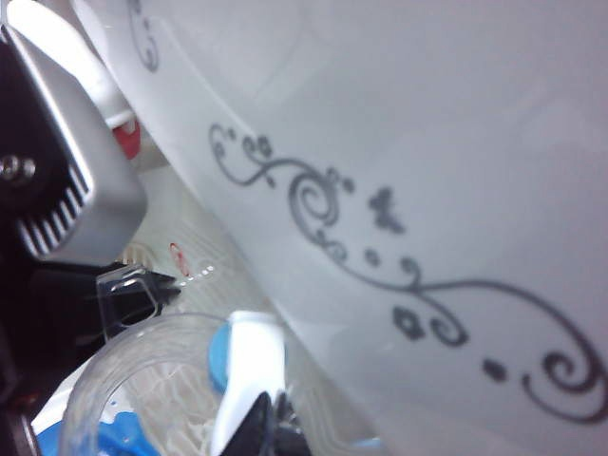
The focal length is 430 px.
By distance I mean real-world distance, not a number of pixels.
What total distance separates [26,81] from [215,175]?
0.052 meters

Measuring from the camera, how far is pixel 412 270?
0.068m

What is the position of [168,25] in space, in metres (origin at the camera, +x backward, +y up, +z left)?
(-0.096, 0.045, 0.031)

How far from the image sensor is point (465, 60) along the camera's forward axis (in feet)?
0.159

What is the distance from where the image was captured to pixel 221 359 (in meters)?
0.128

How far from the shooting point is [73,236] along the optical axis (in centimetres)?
10.0

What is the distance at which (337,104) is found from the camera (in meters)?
0.066

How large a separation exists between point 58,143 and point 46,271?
0.278 ft

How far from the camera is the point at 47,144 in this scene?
99mm

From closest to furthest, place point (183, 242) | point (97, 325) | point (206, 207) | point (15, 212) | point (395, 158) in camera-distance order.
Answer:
point (395, 158) < point (15, 212) < point (206, 207) < point (97, 325) < point (183, 242)

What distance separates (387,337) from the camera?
7.9 centimetres

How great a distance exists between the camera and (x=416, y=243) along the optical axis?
0.065m

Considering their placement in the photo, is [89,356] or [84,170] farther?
[89,356]

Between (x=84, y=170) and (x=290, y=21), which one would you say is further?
(x=84, y=170)

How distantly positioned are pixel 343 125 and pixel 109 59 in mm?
99

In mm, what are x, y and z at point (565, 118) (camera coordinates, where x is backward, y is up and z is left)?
(-43, 11, -26)

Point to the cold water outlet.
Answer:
[219,356]

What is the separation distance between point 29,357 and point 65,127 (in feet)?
0.260
